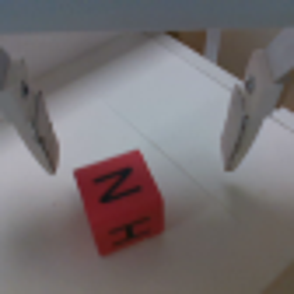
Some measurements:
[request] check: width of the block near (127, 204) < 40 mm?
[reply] yes
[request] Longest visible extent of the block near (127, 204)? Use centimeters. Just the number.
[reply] 4.2
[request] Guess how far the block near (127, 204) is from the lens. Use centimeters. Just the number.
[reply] 15.5
